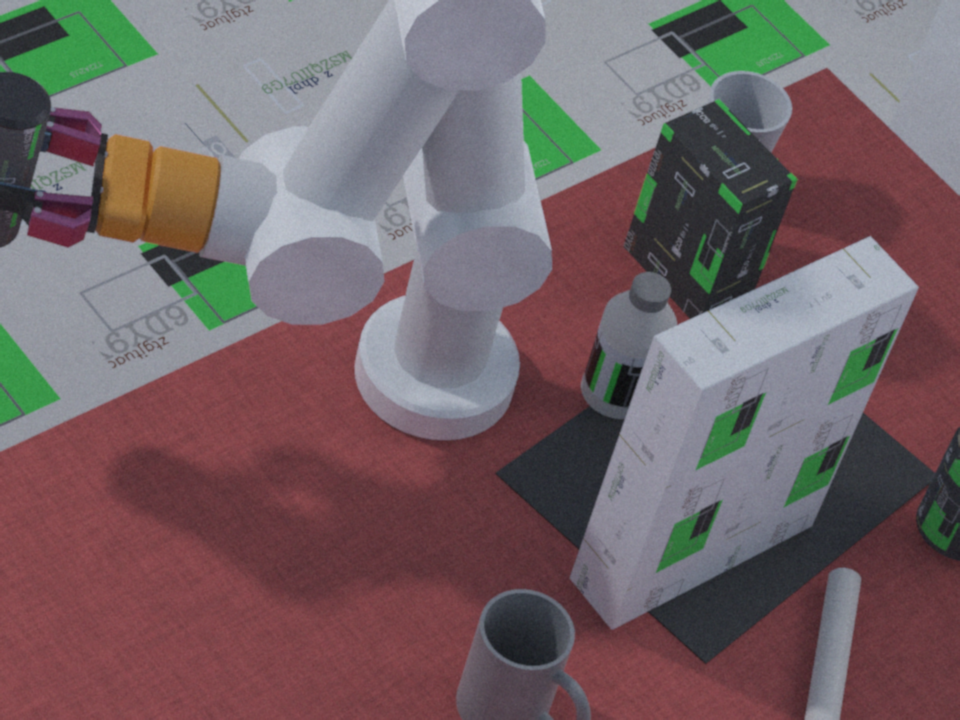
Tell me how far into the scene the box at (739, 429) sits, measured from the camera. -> I'd say 2.05 m.
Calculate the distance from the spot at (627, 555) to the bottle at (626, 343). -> About 0.20 m apart.
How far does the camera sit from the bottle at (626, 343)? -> 2.24 m or so.
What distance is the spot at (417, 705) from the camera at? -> 2.11 m.
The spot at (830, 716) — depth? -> 2.13 m.
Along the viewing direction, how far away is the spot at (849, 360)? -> 2.08 m or so.
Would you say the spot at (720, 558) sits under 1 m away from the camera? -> No
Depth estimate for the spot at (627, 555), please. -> About 2.12 m from the camera.
